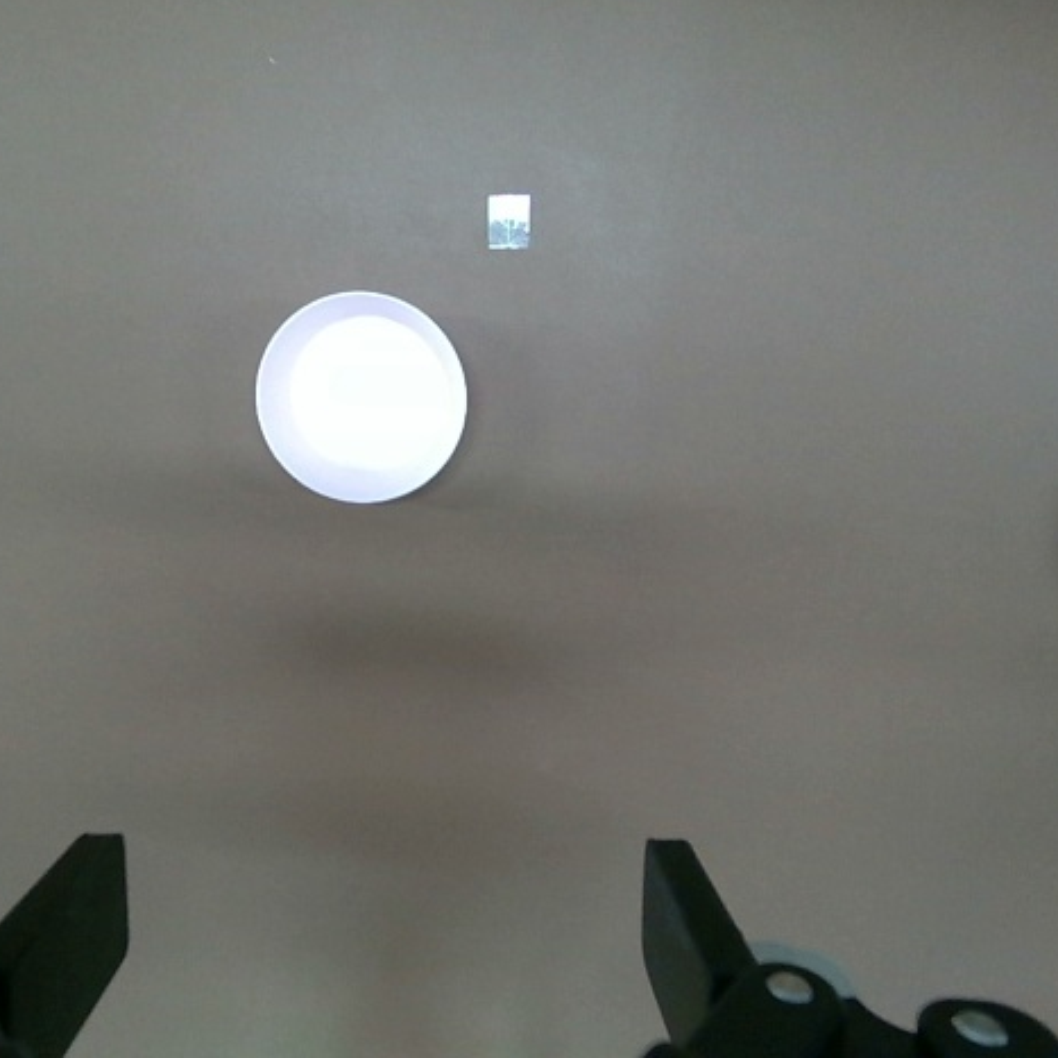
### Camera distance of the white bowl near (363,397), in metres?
About 0.547 metres

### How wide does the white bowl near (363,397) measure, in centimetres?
About 13.0 centimetres

